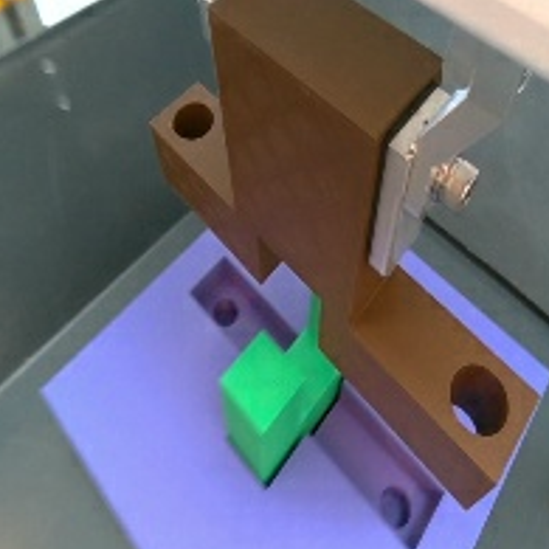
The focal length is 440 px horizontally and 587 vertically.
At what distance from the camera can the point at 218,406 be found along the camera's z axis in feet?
0.88

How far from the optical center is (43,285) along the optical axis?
1.080ft

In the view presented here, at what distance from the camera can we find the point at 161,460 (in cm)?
25.2

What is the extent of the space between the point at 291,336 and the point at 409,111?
0.21 m

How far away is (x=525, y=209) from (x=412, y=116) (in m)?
0.31

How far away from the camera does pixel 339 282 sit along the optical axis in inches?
5.70

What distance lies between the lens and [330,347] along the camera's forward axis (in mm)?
178

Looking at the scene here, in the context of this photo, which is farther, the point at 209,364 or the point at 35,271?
the point at 35,271

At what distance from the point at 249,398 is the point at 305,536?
71 mm

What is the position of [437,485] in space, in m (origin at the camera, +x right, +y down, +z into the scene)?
(0.094, 0.091, 0.250)

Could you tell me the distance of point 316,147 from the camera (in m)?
0.12

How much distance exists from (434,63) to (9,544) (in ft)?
1.03

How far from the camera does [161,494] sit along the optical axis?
244mm

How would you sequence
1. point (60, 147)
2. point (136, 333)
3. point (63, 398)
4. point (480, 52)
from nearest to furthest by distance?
point (480, 52)
point (63, 398)
point (136, 333)
point (60, 147)

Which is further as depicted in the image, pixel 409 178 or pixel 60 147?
pixel 60 147

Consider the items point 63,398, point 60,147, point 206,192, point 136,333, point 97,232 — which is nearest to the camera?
point 206,192

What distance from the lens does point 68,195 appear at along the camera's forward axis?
1.061 ft

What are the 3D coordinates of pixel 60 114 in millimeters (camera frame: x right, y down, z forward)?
(-147, -83, 303)

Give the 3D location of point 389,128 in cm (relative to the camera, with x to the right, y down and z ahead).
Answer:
(2.7, -2.5, 10.0)

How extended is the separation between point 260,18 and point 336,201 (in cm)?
4.3

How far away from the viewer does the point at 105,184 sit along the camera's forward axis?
13.45 inches

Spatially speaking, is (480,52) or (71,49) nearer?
(480,52)

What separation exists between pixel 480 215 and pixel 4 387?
0.40 m
